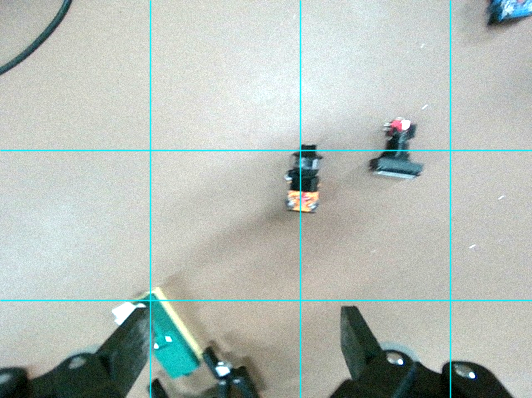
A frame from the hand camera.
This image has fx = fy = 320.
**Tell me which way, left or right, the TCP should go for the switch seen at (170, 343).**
left

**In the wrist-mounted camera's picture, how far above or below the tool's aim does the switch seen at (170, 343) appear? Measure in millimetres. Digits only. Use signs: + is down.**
157

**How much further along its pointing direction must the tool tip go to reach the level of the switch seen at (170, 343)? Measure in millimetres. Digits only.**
239

